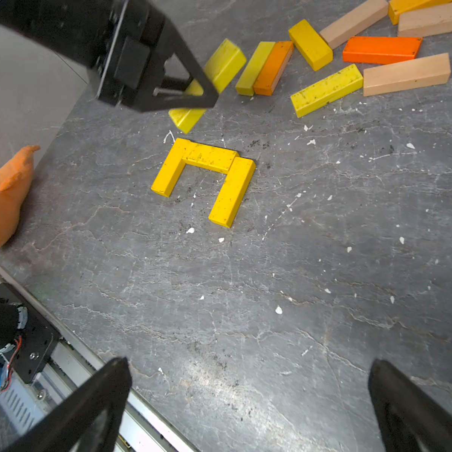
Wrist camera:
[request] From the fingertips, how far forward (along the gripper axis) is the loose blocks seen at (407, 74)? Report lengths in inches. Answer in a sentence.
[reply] The forward offset of the loose blocks seen at (407, 74) from the gripper's fingertips along the tool axis is 11.1 in.
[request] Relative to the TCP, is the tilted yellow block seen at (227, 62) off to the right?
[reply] No
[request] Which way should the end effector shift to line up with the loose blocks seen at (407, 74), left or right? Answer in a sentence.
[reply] To reach the loose blocks seen at (407, 74), the hand has to go right.
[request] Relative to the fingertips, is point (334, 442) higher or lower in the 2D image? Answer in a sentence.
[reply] Point (334, 442) is lower in the 2D image.
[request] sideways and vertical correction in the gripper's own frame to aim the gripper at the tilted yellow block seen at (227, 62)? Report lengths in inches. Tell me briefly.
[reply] Shift 1.0 in to the left and 4.3 in up.
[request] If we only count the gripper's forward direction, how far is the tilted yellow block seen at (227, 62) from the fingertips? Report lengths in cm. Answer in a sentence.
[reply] Moving straight along its axis, the tool tip reaches the level of the tilted yellow block seen at (227, 62) after 21.2 cm.
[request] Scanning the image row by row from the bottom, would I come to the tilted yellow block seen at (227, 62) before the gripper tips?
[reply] No.
